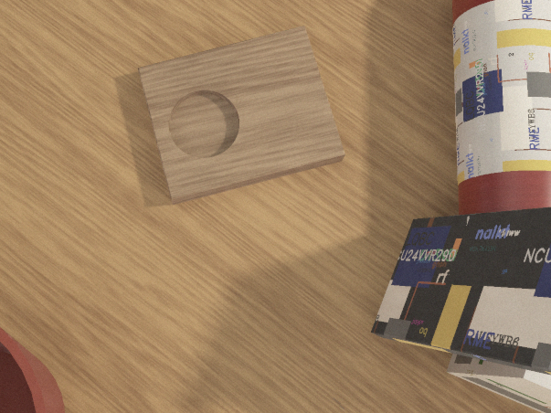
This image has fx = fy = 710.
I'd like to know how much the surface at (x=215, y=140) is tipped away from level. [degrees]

0°

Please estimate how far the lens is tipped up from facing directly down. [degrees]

12°

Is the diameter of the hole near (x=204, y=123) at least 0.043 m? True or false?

false

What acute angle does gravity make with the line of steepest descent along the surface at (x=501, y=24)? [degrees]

61°

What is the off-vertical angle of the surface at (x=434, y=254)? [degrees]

19°

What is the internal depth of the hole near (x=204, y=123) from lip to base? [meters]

0.005 m

